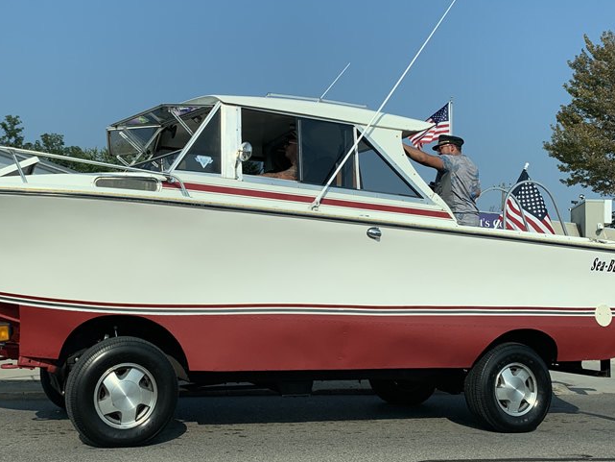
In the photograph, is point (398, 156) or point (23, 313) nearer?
point (23, 313)

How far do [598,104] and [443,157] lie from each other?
18.8 m

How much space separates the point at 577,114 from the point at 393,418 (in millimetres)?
19682

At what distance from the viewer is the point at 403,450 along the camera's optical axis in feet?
20.9

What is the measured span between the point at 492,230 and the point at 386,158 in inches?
44.3

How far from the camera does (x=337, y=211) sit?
6345mm

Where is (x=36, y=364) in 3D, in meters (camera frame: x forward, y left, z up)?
(5.60, 2.00, -0.99)

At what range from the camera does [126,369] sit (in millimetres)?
5692

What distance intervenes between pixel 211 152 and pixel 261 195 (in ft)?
1.78

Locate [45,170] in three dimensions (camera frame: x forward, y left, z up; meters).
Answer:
(6.49, 2.25, 0.52)

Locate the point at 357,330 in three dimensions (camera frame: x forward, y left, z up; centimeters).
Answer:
(652, -41, -83)

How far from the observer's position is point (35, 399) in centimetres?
797

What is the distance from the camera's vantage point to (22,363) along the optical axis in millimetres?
5582

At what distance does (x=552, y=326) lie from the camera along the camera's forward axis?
747 cm

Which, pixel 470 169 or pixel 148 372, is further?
pixel 470 169

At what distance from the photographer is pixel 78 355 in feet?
18.7

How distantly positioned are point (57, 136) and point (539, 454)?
34569 mm

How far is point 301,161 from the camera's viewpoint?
654 cm

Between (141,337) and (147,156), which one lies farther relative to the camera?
(147,156)

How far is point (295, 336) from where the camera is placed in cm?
627

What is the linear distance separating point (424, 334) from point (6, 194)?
3677 mm
